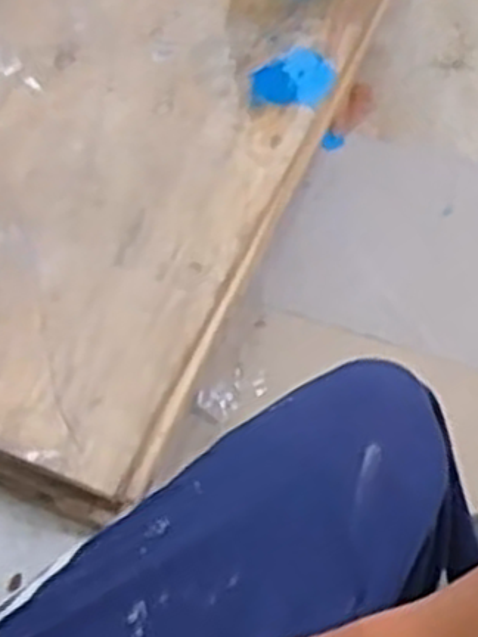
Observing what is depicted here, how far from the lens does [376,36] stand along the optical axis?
1463 millimetres

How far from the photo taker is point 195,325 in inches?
45.29

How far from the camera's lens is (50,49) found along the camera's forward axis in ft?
4.563

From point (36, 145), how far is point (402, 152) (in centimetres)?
46.9

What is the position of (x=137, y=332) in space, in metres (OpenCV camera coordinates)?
(-0.108, 0.014, 1.152)

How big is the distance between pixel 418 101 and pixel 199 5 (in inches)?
12.83

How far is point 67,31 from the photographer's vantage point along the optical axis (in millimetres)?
1416

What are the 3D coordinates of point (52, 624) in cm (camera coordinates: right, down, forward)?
(-8.9, 14.5, 53.5)

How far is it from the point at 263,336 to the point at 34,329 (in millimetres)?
259

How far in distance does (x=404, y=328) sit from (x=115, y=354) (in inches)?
13.71

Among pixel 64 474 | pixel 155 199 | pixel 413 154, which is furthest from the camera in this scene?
pixel 413 154

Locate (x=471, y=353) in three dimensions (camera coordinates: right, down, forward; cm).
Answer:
(27.4, 4.1, 123.7)

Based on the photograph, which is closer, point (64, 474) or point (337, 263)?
point (64, 474)

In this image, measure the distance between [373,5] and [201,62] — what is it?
250 millimetres

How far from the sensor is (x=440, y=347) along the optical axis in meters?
1.245

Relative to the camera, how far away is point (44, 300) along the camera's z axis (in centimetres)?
117.9

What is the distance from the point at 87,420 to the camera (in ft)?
3.640

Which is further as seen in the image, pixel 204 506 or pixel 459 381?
pixel 459 381

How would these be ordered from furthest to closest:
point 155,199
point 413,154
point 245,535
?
point 413,154 → point 155,199 → point 245,535

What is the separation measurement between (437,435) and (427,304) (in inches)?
26.71

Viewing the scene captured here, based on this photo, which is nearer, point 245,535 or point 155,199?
point 245,535

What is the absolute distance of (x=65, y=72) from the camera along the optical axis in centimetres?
134.8

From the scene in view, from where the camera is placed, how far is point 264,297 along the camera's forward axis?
1.259 meters
